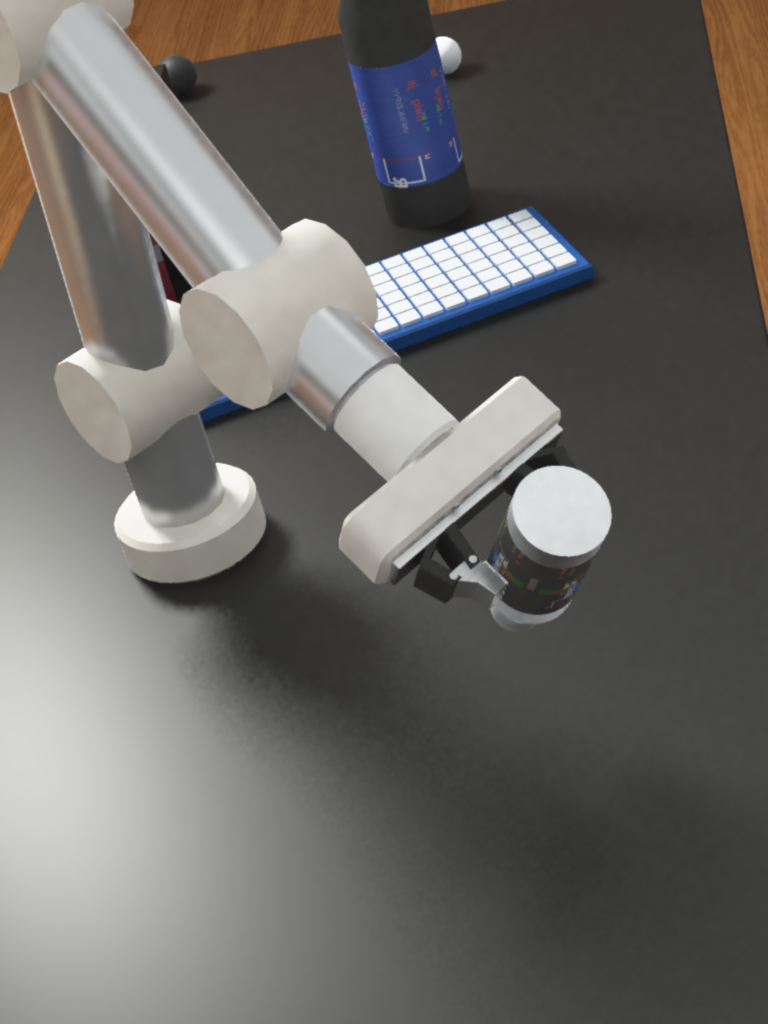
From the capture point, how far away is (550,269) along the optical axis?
1589 mm

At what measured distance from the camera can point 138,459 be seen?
4.426 ft

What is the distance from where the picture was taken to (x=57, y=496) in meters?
1.51

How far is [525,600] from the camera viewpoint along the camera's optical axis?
1.09 meters

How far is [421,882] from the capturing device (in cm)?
109.9

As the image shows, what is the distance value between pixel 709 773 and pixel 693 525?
0.23m

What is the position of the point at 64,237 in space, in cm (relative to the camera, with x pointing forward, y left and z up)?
(124.5, 19.8, 17.0)

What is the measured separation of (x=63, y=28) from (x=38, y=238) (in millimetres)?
773

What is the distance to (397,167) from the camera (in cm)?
170.7

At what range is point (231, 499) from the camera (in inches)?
54.71

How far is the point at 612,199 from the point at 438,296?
0.20 metres

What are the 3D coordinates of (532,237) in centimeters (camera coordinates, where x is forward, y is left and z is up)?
(163.9, -12.1, 22.4)

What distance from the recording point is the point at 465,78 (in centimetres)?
197.7

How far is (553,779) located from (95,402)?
40.0cm

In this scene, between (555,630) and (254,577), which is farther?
(254,577)

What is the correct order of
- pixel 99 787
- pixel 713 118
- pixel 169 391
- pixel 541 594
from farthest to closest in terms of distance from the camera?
1. pixel 713 118
2. pixel 169 391
3. pixel 99 787
4. pixel 541 594

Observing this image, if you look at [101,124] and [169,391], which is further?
[169,391]
